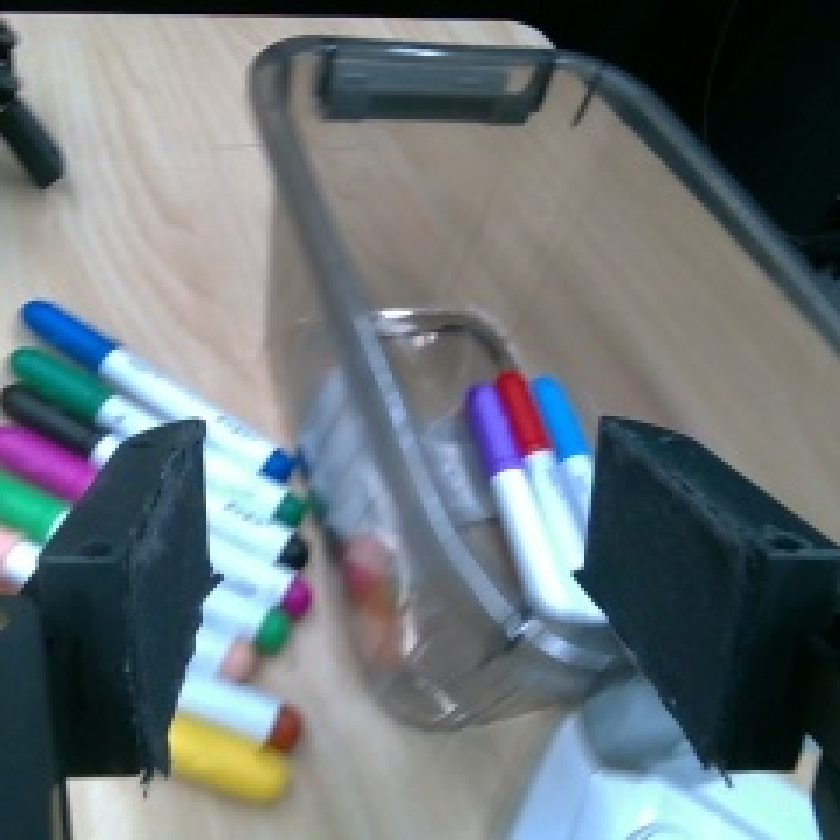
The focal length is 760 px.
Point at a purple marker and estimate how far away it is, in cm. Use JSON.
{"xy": [512, 484], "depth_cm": 30.6}
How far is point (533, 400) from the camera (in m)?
0.338
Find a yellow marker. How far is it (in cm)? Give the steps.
Position in the image: (218, 761)
Endpoints: (216, 790), (235, 738)
Size in the image = √((235 − 216)² + (790 − 738)²) = 55 px
True size ≈ 1.6 cm
Depth = focal length × true size ÷ size in the image = 760 × 1.6 ÷ 55 = 22.1 cm
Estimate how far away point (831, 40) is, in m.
1.304
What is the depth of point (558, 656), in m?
0.147
